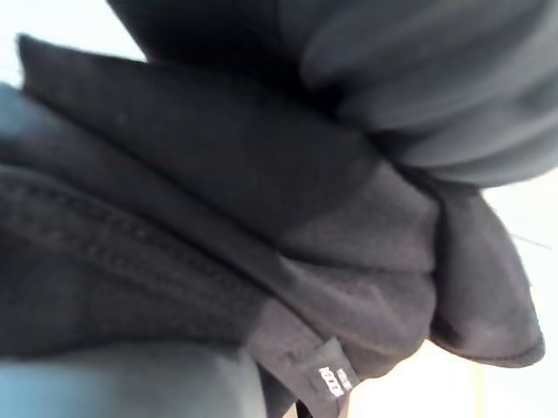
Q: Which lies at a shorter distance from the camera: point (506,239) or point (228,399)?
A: point (228,399)
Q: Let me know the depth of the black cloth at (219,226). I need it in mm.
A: 70
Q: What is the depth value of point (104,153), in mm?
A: 61
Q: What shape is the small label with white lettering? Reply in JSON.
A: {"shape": "rectangular"}
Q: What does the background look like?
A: Bright, mostly white surface
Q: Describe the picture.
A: A close-up of bunched dark fabric with stitched seams and a small label with white lettering, held near dark gripper parts against a bright background.
